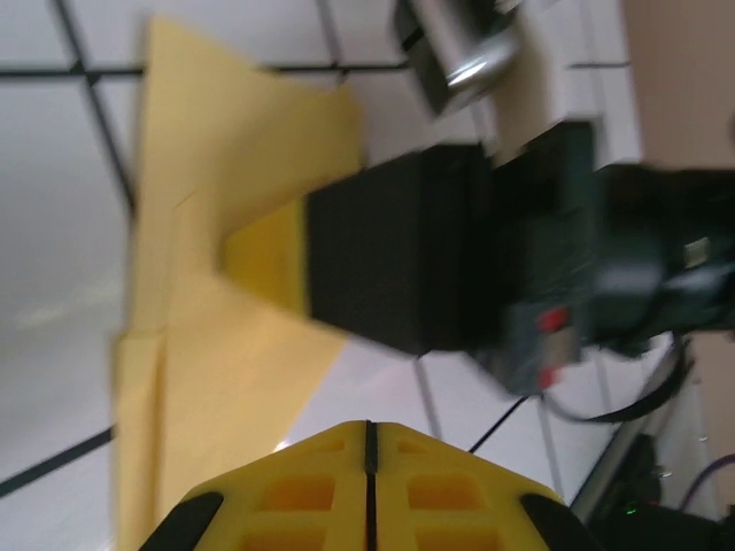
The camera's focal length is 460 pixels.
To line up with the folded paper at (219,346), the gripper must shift left.
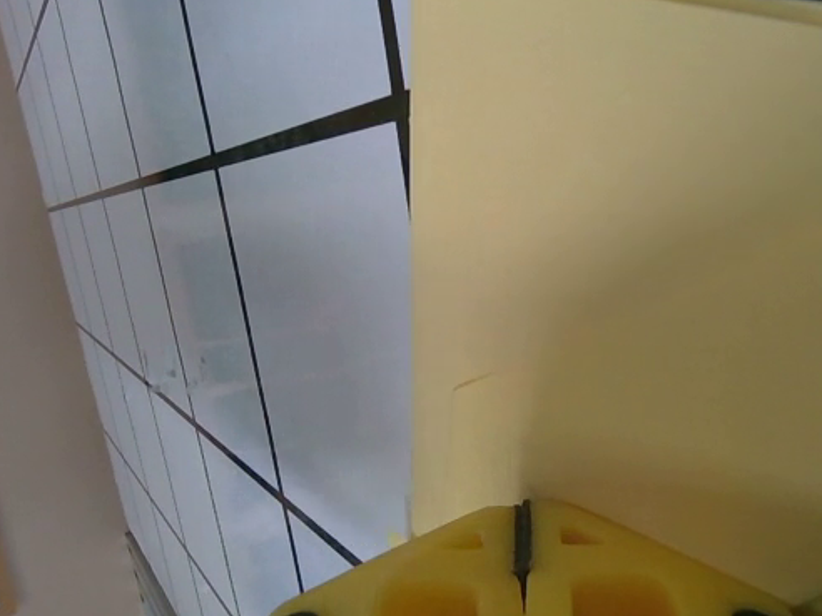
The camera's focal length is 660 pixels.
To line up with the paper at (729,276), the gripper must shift right.
